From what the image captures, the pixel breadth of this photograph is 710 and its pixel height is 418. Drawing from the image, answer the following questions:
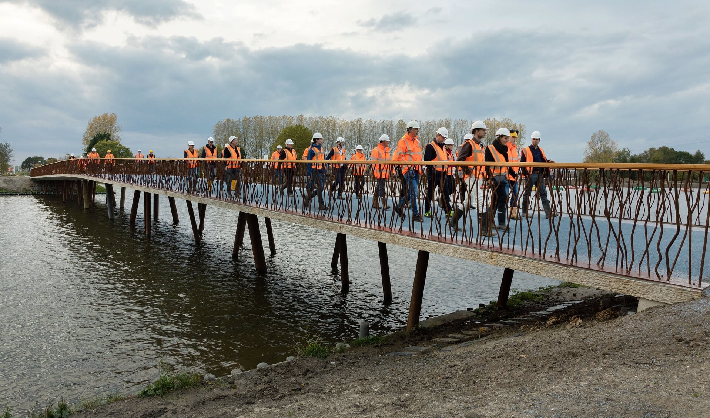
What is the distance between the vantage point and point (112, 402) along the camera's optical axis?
6.68 metres

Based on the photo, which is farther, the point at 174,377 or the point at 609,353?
the point at 174,377

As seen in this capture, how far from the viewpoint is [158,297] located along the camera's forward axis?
1311 cm

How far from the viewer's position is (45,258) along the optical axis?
1783 cm

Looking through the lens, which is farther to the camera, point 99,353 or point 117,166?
point 117,166

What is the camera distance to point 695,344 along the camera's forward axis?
15.1ft

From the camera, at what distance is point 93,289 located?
13828mm

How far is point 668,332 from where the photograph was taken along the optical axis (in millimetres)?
4918

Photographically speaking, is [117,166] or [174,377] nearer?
[174,377]

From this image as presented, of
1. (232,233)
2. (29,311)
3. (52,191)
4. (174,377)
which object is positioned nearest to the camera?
(174,377)

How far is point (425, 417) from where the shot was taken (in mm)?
4598

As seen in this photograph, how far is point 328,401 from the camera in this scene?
5590 mm

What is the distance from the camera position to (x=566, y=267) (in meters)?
6.21

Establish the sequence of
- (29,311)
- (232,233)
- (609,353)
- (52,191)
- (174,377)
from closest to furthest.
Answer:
(609,353) < (174,377) < (29,311) < (232,233) < (52,191)

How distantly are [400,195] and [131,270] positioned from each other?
35.5ft

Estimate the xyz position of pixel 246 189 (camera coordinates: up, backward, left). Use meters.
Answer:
(0.58, -14.56, 3.15)

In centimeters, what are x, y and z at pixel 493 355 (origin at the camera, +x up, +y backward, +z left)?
(-176, -605, -167)

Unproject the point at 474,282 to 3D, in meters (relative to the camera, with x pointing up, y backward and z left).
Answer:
(-2.16, -14.80, -3.50)

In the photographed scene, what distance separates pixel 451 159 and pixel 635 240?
137 inches

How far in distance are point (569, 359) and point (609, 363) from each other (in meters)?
0.46

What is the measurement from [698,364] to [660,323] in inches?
32.2

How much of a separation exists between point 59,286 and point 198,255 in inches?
217

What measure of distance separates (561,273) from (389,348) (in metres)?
3.19
